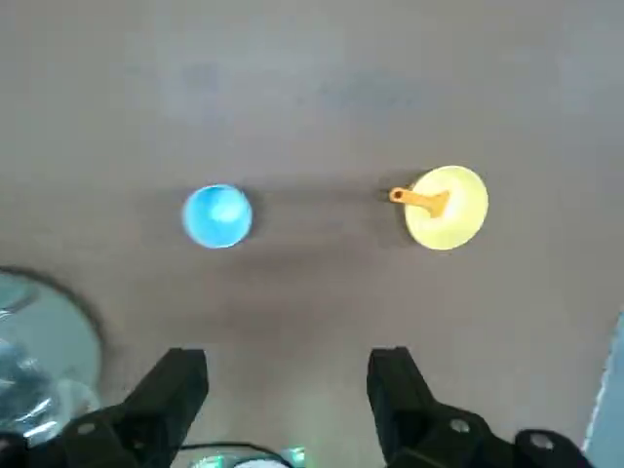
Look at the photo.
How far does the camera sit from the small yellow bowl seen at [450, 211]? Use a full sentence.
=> The camera sees the small yellow bowl seen at [450, 211] at a depth of 56.5 cm.
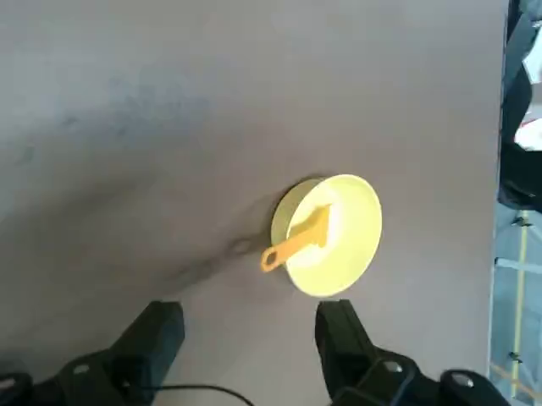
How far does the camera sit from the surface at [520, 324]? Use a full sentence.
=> The camera sees the surface at [520, 324] at a depth of 259.1 cm.
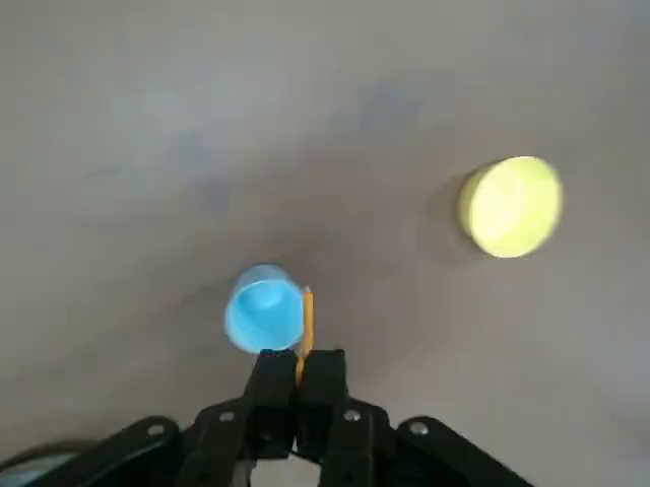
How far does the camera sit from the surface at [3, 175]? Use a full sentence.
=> The camera sees the surface at [3, 175] at a depth of 36.2 cm.
